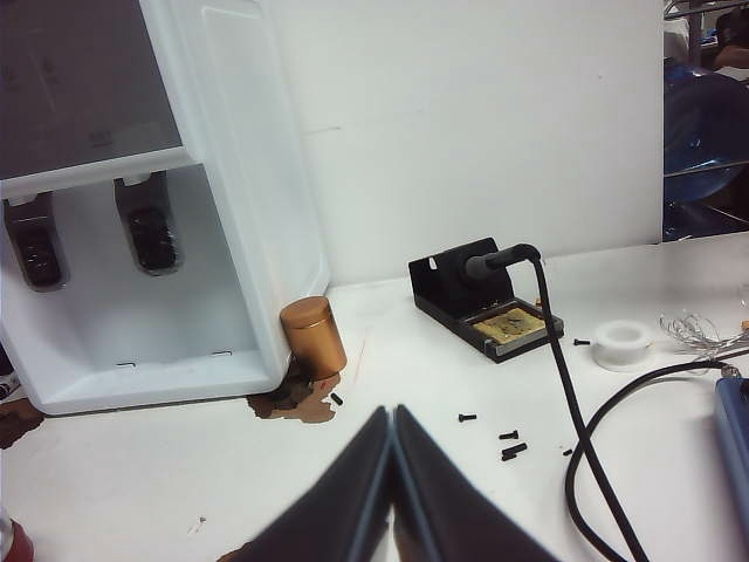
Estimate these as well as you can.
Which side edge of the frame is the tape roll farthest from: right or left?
left

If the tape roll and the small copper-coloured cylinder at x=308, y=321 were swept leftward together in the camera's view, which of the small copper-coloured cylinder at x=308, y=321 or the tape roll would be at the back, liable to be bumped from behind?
the tape roll

